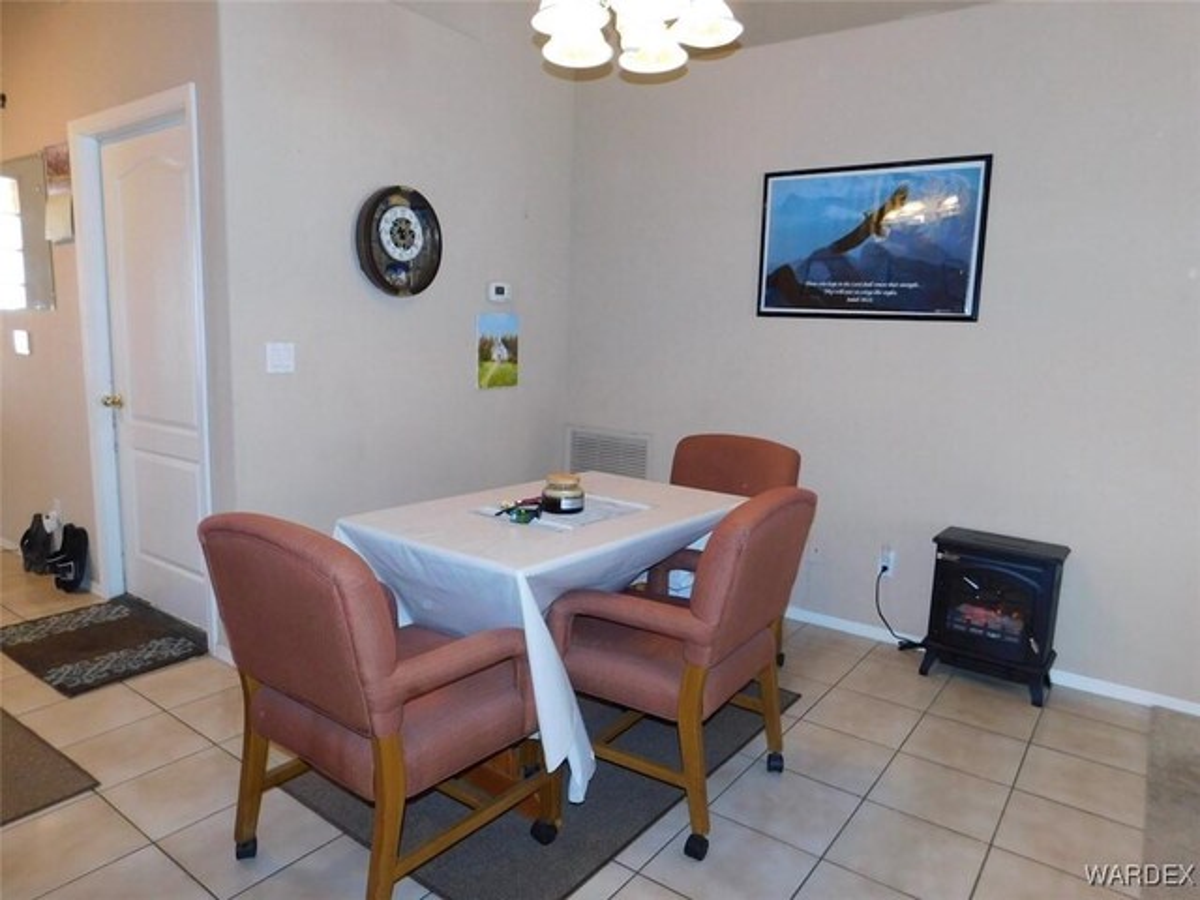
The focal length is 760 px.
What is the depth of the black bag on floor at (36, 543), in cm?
391.9
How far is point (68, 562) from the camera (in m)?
3.78
